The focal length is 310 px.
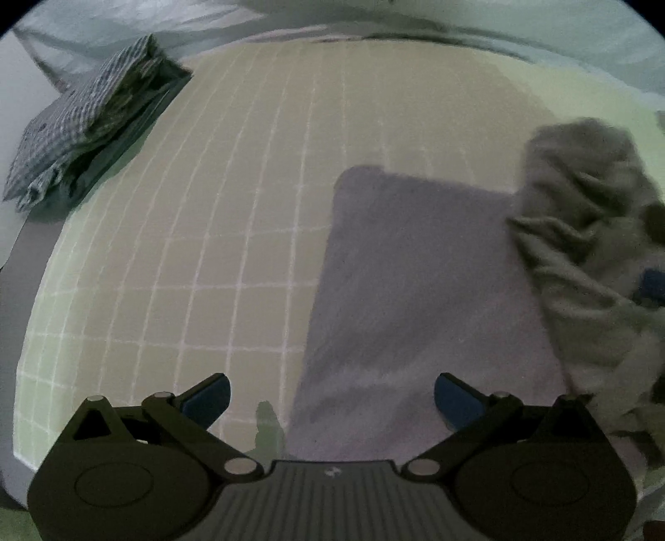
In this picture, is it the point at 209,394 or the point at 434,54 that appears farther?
the point at 434,54

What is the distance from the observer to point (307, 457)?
16.0 centimetres

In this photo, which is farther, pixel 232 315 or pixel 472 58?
pixel 472 58

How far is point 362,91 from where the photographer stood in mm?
307

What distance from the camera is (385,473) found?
58 millimetres

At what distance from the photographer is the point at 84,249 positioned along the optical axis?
0.246m

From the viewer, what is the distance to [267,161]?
26.3 cm

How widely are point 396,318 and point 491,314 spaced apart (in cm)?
6.3

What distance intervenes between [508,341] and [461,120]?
0.245 metres

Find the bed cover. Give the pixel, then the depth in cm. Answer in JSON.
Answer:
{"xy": [199, 233], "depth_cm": 23.5}

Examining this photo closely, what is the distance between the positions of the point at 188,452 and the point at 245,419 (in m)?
0.117

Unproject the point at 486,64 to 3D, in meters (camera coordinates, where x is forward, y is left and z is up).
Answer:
(0.345, -0.244, 0.381)

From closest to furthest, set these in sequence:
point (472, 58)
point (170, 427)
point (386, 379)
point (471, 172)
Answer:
point (170, 427), point (386, 379), point (471, 172), point (472, 58)

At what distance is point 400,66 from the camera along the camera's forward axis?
0.335m

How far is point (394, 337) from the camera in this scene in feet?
0.577

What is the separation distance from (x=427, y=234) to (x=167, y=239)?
0.210 m

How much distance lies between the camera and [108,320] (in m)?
0.208

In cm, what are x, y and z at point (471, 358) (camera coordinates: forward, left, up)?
(16.9, -8.1, -3.4)
